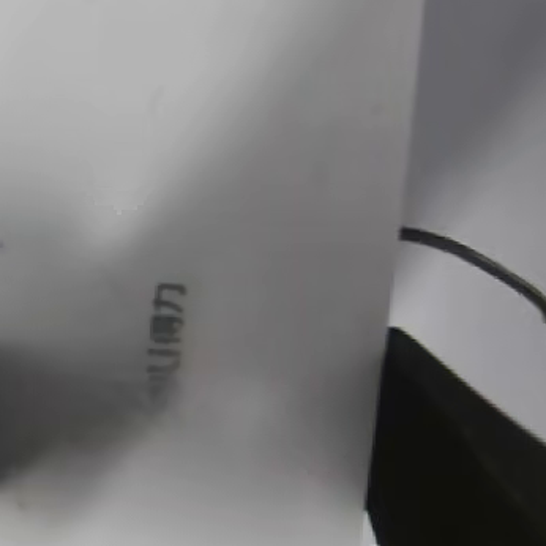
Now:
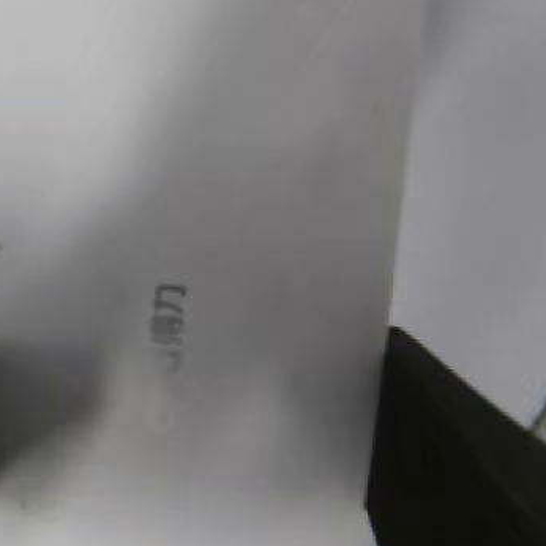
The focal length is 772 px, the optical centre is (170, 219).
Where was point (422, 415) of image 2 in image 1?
on the gripper
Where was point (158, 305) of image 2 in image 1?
moved
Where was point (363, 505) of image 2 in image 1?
on the gripper
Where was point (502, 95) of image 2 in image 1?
out of view
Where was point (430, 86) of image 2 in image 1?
out of view
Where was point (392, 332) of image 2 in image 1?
on the gripper
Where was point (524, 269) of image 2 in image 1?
out of view
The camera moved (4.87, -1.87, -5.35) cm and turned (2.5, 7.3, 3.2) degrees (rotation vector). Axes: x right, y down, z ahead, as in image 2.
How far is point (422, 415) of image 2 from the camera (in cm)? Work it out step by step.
Match in image 1: it moves with the camera, so can't triangulate
Estimated depth ~ 9.2 cm
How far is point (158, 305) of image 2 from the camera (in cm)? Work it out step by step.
Match in image 1: it moved, so can't triangulate
Estimated depth ~ 10.9 cm
